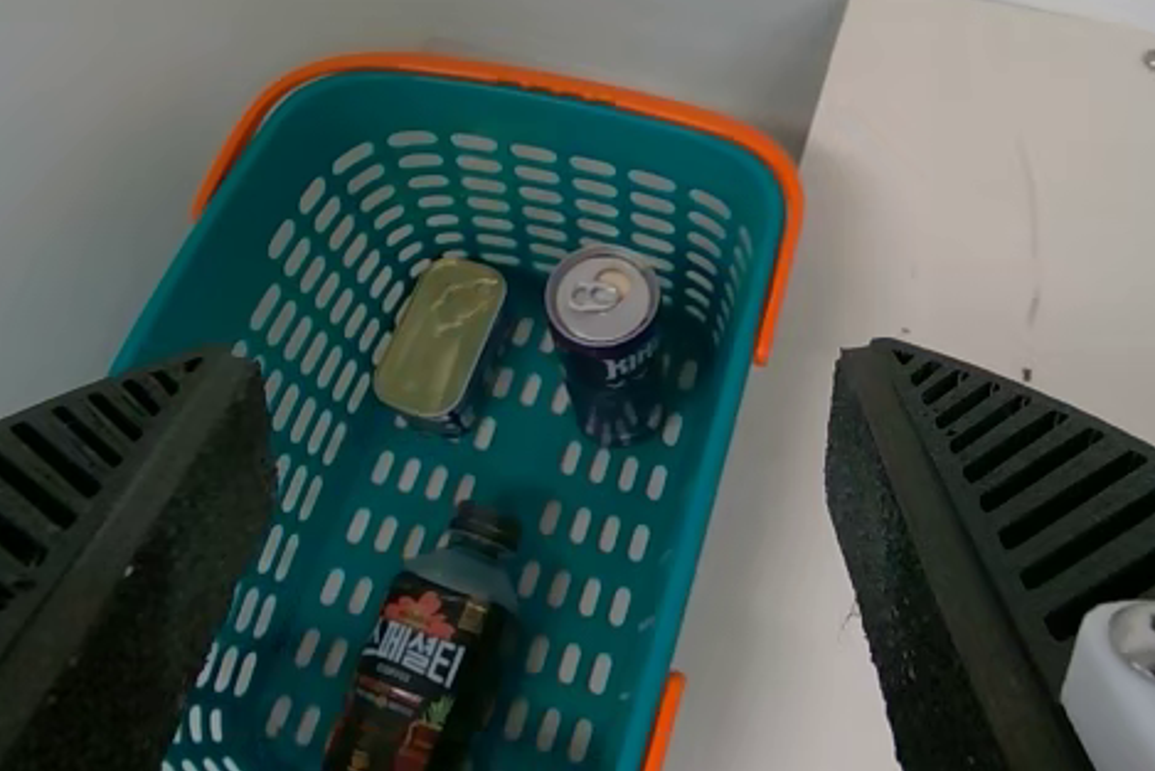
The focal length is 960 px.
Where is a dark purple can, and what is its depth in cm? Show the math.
Pixel: (602, 296)
Edge pixels: (559, 347), (660, 342)
Size in the image = sqrt((660 - 559)**2 + (347 - 342)**2) = 101 px
Real size ~ 4.8 cm
Distance = focal length * real size / size in the image = 960 * 4.8 / 101 = 45.6 cm
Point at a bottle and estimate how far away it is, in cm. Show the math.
Pixel: (427, 673)
Edge pixels: (362, 648), (494, 696)
Size in the image = sqrt((494 - 362)**2 + (696 - 648)**2) = 140 px
Real size ~ 7.2 cm
Distance = focal length * real size / size in the image = 960 * 7.2 / 140 = 49.4 cm
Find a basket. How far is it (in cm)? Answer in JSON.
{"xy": [373, 168], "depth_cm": 53.5}
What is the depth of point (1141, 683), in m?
0.063
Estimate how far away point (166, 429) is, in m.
0.098
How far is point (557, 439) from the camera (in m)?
0.588
